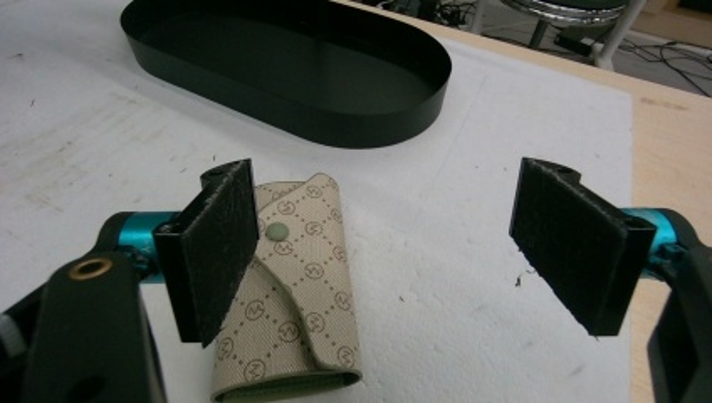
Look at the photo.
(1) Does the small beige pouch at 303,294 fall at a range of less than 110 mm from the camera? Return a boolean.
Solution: false
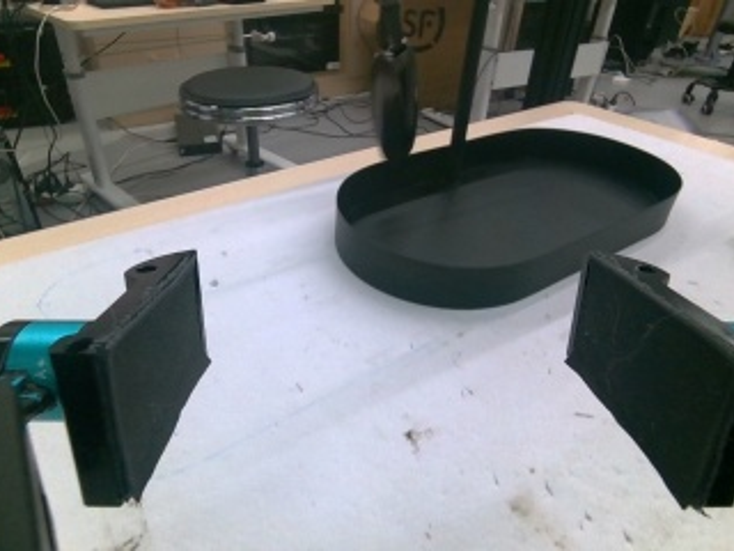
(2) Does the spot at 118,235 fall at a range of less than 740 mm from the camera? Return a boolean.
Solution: true
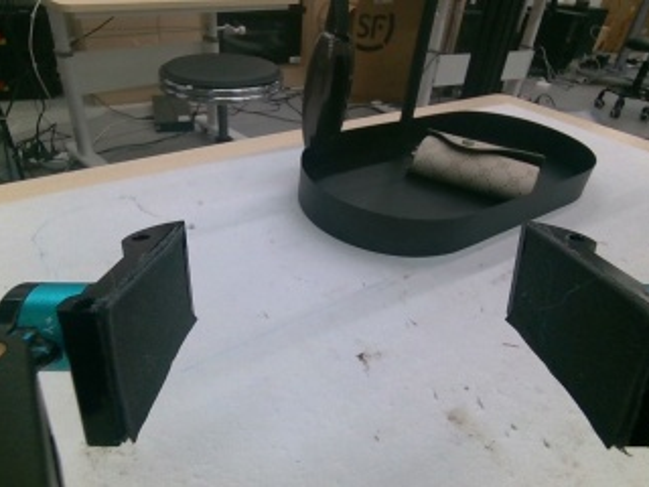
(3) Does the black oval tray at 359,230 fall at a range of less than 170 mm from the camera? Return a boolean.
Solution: false
